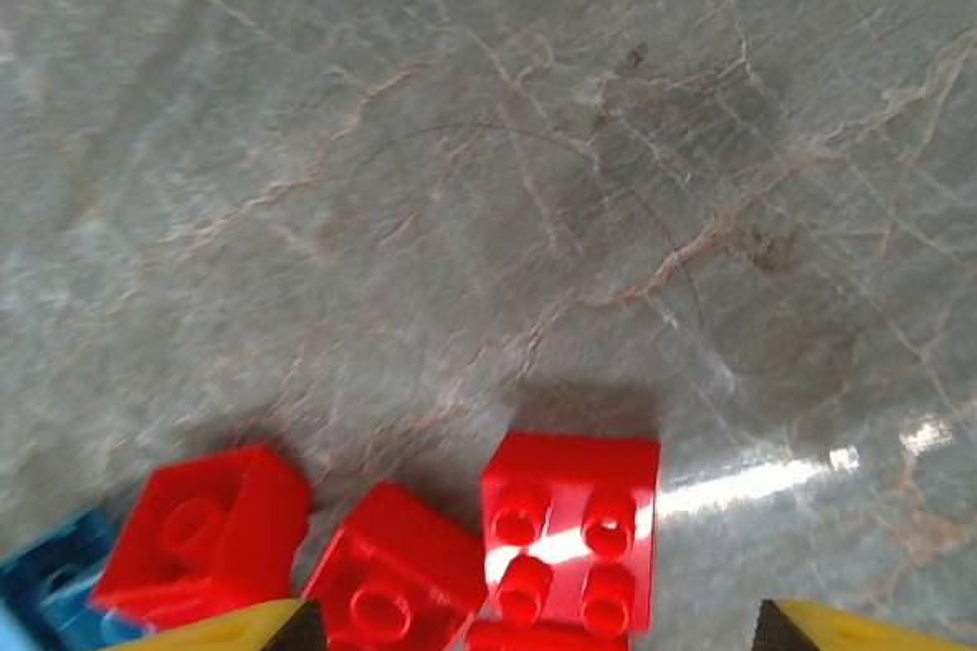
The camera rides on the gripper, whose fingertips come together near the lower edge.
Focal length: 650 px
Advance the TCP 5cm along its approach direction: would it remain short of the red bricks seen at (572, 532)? no
